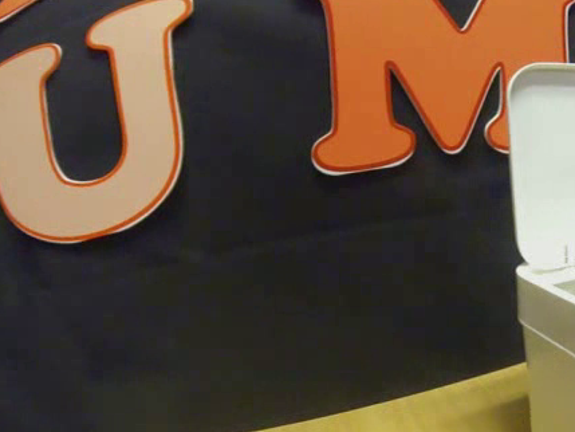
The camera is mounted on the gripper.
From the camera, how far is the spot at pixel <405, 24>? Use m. Its depth is about 0.432 m.
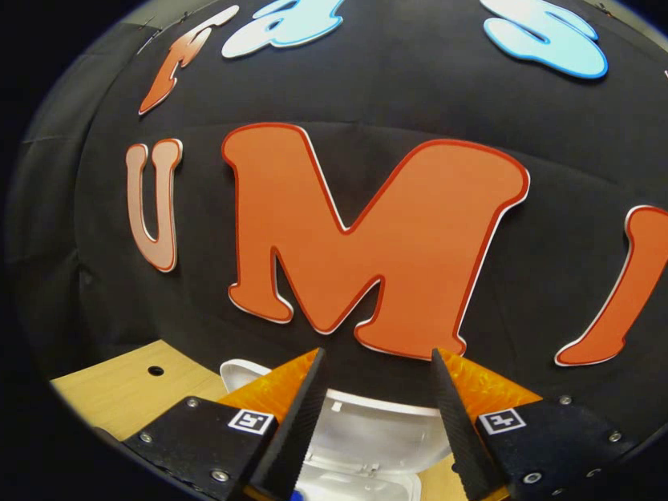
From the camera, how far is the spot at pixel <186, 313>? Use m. Its depth is about 0.475 m.
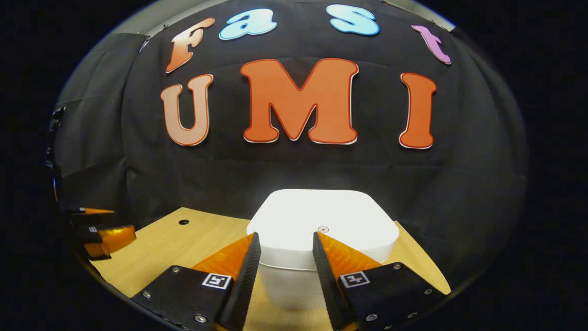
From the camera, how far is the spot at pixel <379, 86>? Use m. Its depth is about 0.386 m.
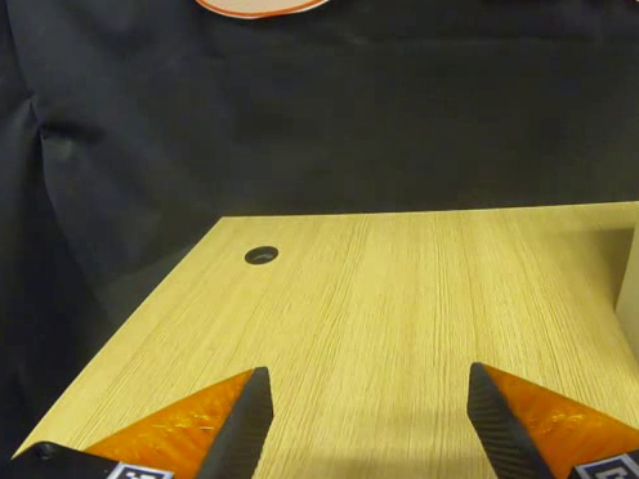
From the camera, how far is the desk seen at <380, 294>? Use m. Its depth is about 0.460 m.
